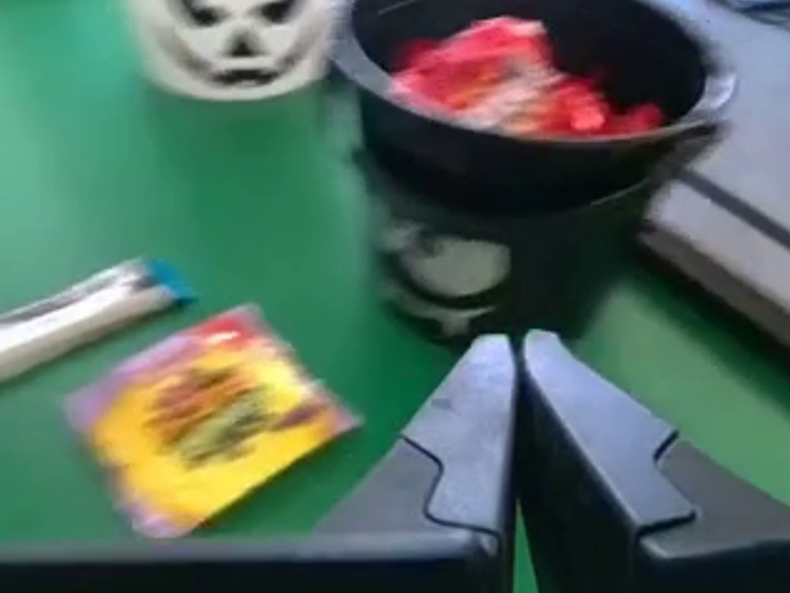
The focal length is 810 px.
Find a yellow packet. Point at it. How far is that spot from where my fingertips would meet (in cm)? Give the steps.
Where the fingertips would meet: at (523, 367), depth ~ 10.9 cm
Yellow packet: at (208, 414), depth ~ 28.1 cm
Forward = object depth - fingertip depth = 28.1 - 10.9 = 17.2 cm
Right of the fingertips ~ -9.3 cm
Down from the fingertips ~ 4.6 cm
Distance = sqrt(forward**2 + right**2 + down**2) = sqrt(17.2**2 + (-9.3)**2 + 4.6**2) = 20.1 cm
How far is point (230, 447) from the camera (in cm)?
27.3
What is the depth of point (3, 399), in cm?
29.0
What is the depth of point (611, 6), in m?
0.35
